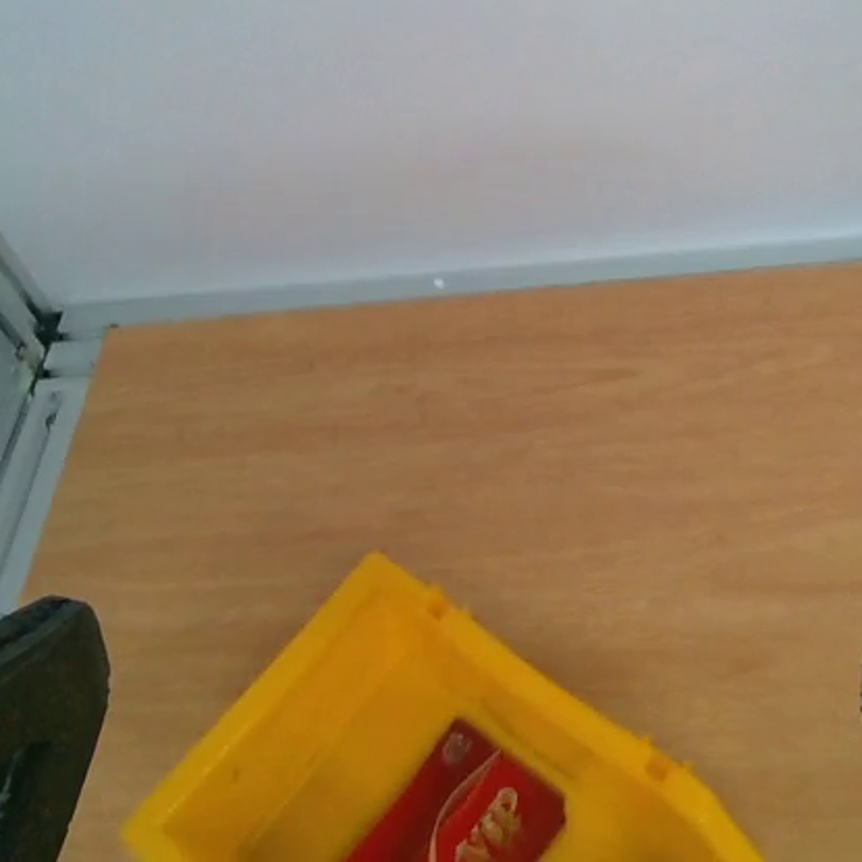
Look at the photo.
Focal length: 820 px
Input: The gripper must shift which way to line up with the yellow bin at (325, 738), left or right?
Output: Left, judging by the image.
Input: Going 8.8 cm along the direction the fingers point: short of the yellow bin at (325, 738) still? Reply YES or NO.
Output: YES
